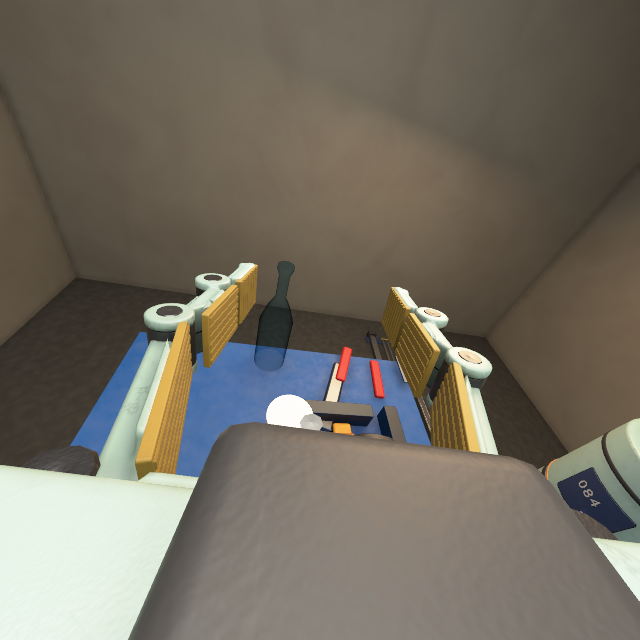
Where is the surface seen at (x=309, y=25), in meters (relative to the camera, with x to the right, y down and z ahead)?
(-0.047, -1.320, 1.225)

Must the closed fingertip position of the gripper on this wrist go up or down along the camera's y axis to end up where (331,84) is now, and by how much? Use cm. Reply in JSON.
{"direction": "up", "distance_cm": 116.3}

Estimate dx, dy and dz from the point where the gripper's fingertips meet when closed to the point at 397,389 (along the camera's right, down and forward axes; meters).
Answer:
(0.272, 0.257, 0.759)

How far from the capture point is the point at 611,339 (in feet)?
5.655

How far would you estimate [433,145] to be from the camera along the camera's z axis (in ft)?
5.145

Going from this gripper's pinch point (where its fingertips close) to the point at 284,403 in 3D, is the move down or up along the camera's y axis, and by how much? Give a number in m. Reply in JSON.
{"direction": "down", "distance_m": 0.114}

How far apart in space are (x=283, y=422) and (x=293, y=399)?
33 mm

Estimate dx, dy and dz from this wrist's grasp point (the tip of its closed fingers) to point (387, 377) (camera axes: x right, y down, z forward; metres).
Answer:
(0.244, 0.221, 0.790)

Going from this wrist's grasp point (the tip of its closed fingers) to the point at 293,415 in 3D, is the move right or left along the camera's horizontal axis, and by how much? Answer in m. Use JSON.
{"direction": "left", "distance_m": 0.033}

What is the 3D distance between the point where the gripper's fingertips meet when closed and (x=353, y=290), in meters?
2.039

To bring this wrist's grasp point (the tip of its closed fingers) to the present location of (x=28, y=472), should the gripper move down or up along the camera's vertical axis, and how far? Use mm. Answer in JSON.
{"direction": "down", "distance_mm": 33}

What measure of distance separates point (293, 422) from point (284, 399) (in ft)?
0.103

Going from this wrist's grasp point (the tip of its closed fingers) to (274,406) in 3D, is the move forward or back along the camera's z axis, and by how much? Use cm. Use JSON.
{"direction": "forward", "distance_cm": 12.2}

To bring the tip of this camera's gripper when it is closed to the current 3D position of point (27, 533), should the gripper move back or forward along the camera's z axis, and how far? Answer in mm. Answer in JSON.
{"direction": "back", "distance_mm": 174}

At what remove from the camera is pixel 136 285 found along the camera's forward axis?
2055 mm

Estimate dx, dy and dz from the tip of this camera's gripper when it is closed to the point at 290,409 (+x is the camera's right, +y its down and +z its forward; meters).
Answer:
(-0.037, 0.120, 0.124)

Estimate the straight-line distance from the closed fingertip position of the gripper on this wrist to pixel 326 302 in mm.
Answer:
2078

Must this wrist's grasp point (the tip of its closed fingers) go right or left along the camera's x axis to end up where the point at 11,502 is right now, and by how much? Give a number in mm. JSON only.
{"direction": "left", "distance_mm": 39}

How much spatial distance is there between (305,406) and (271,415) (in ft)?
0.142

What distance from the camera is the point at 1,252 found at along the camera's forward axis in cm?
140.7
